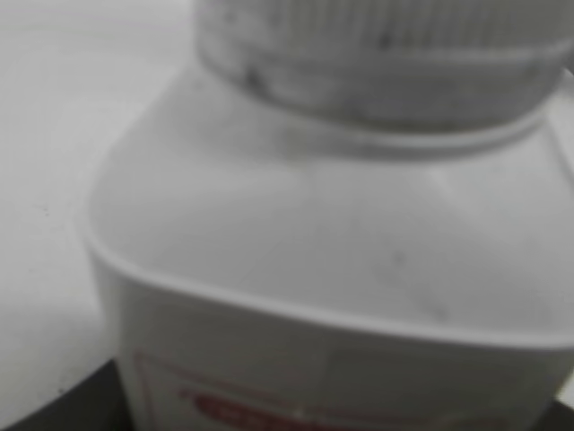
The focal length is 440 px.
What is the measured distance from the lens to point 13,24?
29.5cm

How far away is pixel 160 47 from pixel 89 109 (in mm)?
93

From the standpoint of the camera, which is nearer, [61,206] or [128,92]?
[61,206]

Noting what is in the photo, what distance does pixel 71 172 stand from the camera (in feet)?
0.682

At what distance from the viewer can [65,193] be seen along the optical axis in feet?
0.649

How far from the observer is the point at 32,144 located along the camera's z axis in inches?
8.54

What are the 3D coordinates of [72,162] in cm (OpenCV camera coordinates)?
(-10.4, -1.9, 21.3)

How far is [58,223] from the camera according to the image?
18.5 cm

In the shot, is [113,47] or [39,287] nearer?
[39,287]

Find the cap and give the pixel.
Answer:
(385,54)

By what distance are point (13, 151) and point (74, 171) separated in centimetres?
3.1

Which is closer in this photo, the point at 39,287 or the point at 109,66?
the point at 39,287

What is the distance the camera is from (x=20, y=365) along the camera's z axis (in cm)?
14.1

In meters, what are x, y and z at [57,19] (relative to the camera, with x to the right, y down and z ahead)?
(-0.164, -0.130, 0.313)

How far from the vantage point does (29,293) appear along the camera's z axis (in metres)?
0.160

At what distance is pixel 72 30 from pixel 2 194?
16.4 cm

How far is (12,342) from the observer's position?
146 mm
